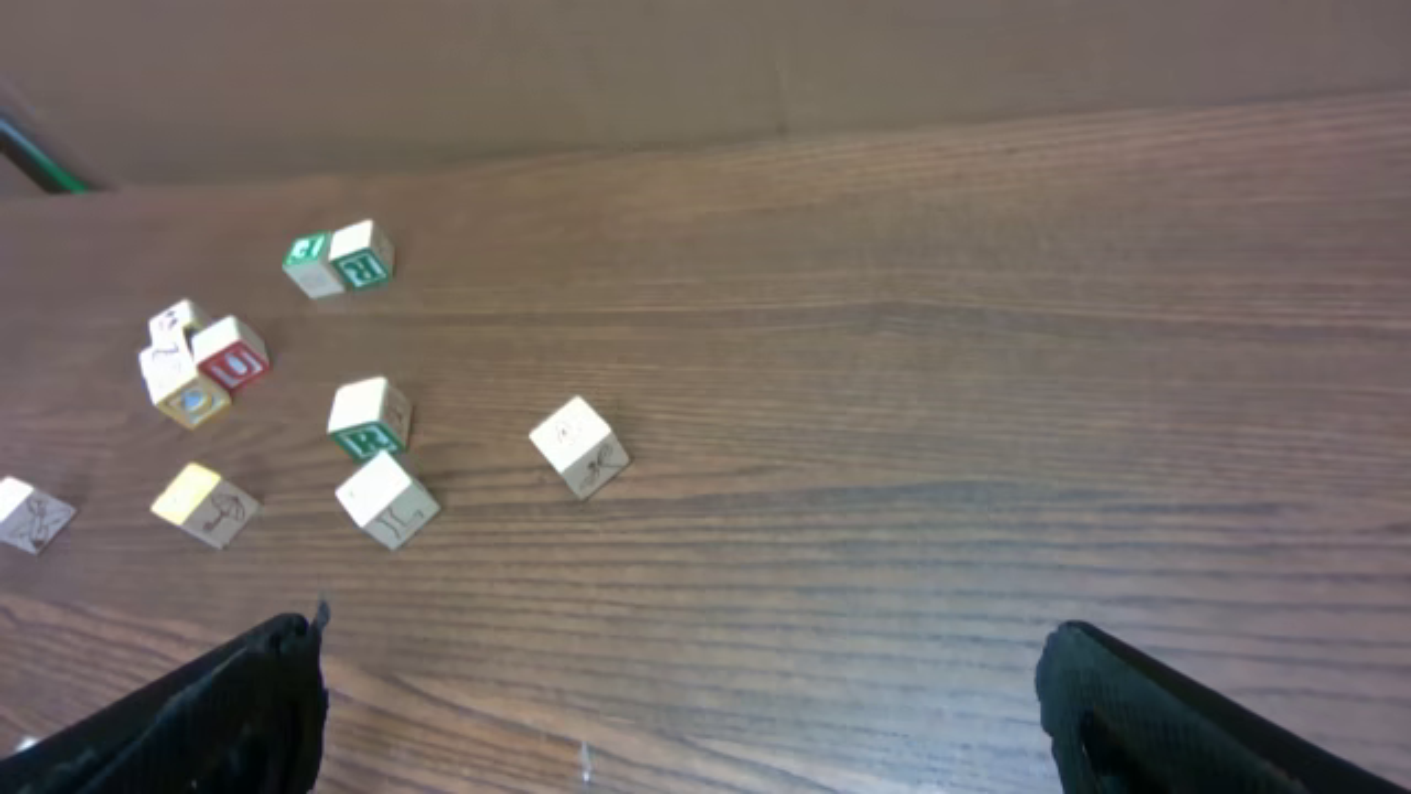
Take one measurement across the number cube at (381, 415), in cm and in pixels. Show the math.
True size ~ 4.3 cm
Edges: (330, 428), (412, 408)
Apparent size = sqrt((412 - 330)**2 + (428 - 408)**2) = 84 px
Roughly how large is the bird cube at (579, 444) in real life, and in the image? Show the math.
True size ~ 4.0 cm
Edges: (553, 413), (608, 479)
Apparent size = sqrt((608 - 553)**2 + (479 - 413)**2) = 86 px
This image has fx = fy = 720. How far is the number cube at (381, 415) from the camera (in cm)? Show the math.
Distance from the camera = focal length * true size / apparent size = 720 * 4.3 / 84 = 36.9 cm
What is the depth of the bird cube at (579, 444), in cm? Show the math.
Distance from the camera = focal length * true size / apparent size = 720 * 4.0 / 86 = 33.5 cm
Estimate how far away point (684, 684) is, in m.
0.28
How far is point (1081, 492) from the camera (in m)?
0.28
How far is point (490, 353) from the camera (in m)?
0.42
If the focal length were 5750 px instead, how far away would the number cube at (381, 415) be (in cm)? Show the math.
Distance from the camera = focal length * true size / apparent size = 5750 * 4.3 / 84 = 294.3 cm
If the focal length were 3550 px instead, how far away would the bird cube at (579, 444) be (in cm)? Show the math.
Distance from the camera = focal length * true size / apparent size = 3550 * 4.0 / 86 = 165.1 cm
